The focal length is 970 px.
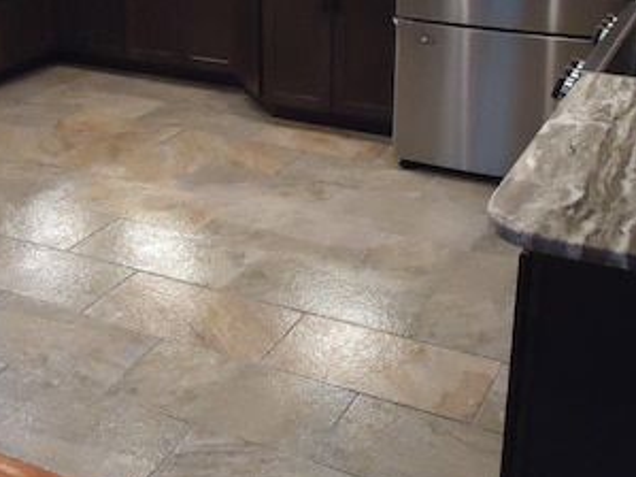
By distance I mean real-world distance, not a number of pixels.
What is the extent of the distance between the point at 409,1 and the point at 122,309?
5.29 feet

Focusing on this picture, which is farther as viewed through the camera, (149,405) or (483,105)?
(483,105)

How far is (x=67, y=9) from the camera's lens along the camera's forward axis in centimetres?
503

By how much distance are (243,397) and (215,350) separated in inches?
9.1

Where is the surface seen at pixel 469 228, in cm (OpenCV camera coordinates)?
(52, -4, 338)

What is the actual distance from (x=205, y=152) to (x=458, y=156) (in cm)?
106

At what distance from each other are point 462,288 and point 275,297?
571 millimetres

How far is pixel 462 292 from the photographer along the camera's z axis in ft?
9.73

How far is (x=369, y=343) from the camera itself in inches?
107

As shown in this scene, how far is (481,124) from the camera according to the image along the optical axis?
3.66 metres

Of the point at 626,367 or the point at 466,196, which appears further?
the point at 466,196

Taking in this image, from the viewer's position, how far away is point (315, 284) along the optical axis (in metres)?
3.02

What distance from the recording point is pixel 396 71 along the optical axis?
375cm

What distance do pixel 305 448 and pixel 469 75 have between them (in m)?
1.79

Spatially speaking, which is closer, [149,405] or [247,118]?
[149,405]

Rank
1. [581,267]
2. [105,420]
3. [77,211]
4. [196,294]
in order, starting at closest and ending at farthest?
[581,267] < [105,420] < [196,294] < [77,211]

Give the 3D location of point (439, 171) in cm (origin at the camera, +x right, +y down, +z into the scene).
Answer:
(48, -27, 386)

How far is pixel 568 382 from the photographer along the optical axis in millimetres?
1677

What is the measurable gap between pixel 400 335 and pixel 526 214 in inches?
53.8

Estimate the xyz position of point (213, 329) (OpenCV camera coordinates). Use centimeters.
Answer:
(-30, 25, 278)

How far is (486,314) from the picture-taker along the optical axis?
2854mm

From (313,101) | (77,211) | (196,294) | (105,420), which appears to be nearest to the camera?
(105,420)

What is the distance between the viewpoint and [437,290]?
298cm
